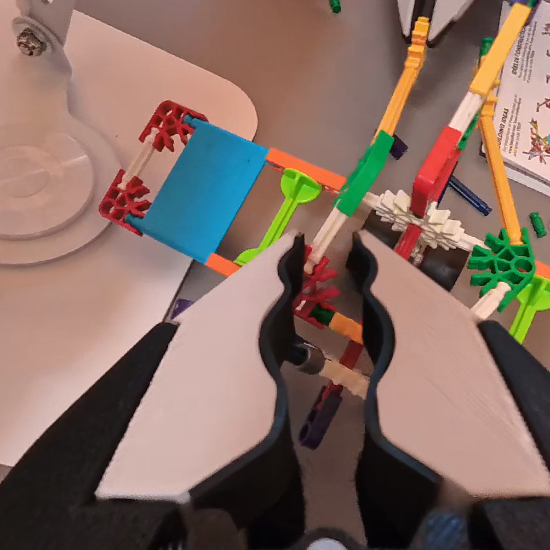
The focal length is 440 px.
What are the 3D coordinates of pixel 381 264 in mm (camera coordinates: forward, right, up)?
(112, 28, 3)

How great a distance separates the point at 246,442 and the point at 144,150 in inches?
6.00

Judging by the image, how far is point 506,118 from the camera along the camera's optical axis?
0.985 feet

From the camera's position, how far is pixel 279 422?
7.3 centimetres

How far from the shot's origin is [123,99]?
26.1 centimetres

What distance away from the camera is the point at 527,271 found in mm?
151

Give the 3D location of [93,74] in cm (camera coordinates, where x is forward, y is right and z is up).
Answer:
(26.4, -9.7, 11.1)

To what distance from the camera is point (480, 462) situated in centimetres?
6.2

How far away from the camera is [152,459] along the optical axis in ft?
0.230

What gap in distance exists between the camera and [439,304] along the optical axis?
9.5 cm

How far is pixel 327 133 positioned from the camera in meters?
0.282

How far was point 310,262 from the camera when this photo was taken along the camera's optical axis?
150 mm

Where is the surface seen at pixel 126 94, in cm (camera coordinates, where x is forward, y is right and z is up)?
(26.3, -7.9, 10.1)
